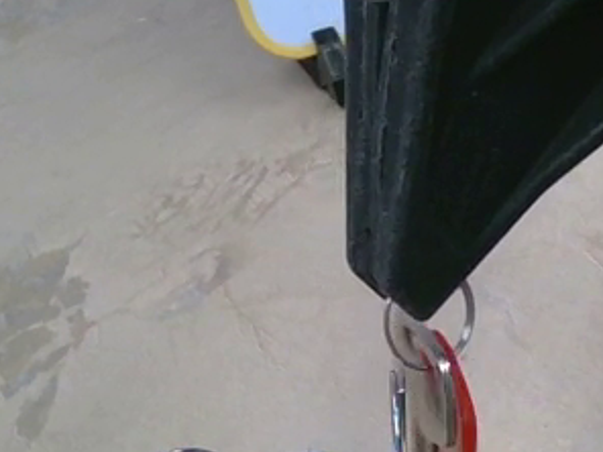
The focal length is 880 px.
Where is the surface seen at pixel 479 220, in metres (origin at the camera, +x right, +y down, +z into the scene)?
(0.027, -0.001, 0.131)

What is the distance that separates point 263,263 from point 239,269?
0.011 m

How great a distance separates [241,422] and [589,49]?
0.241m

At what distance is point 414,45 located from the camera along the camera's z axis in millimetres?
117

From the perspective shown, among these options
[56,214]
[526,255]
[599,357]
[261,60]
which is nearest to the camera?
[599,357]

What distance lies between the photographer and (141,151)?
0.500 meters

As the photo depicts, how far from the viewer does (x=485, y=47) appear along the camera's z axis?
120 mm

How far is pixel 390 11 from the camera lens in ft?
0.399

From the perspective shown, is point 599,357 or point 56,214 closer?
point 599,357

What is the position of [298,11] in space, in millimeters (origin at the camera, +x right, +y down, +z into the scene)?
(1, -112, 488)

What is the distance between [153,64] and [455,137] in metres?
0.471

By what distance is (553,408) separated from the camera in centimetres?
31.2

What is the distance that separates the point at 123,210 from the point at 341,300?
5.41 inches

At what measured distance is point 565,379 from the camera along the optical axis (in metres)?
0.321

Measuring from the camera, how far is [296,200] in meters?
0.439

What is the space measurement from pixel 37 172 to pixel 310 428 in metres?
0.247

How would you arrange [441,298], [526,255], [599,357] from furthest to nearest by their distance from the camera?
[526,255]
[599,357]
[441,298]

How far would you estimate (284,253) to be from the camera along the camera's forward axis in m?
0.412

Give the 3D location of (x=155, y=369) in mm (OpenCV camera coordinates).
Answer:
(-58, 60, 371)

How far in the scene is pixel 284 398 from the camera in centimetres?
34.5

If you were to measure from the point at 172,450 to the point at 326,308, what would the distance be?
8.9cm

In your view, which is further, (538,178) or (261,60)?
(261,60)
